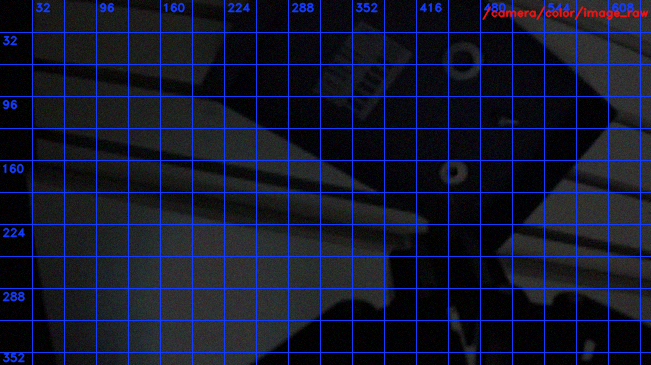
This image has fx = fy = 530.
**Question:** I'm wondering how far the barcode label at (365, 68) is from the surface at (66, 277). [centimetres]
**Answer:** About 27.3 cm

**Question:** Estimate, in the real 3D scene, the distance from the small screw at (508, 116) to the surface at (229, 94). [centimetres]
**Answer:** About 16.5 cm

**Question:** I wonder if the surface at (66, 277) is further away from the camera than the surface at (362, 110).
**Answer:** Yes

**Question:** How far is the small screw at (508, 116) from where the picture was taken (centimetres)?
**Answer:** About 30.6 cm

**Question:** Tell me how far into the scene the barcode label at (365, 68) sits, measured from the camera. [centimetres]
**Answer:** About 29.6 cm

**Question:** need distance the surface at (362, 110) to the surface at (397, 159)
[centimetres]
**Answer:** About 3.8 cm

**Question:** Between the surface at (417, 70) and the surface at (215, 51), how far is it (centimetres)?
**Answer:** About 11.8 cm

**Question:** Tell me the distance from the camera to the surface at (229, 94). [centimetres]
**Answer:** About 28.7 cm

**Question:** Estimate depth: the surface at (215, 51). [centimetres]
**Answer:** About 30.0 cm

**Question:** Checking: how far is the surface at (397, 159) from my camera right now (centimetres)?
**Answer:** About 32.4 cm

